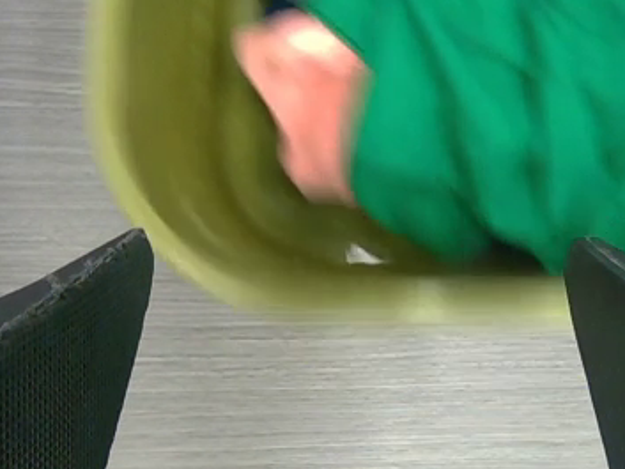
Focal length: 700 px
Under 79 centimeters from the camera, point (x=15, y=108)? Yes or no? Yes
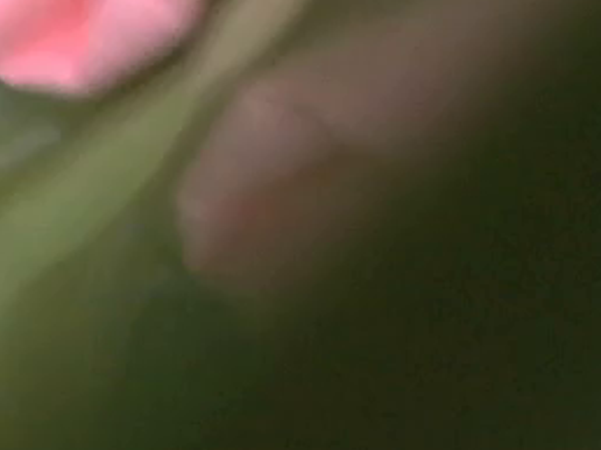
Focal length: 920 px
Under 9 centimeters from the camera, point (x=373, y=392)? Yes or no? No
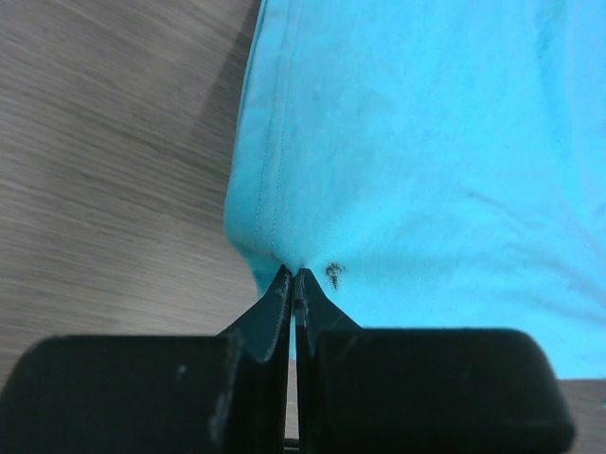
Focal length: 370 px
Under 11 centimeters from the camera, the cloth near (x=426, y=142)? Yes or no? No
